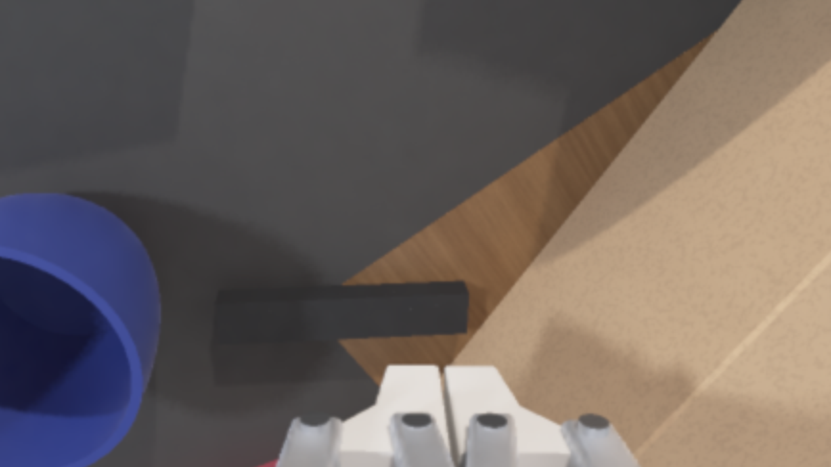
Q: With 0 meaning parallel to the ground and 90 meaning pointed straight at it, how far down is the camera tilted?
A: 65 deg
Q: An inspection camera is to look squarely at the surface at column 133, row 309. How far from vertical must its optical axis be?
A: 89 deg
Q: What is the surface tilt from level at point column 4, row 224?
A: 88 deg
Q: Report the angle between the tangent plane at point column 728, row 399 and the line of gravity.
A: 90 deg
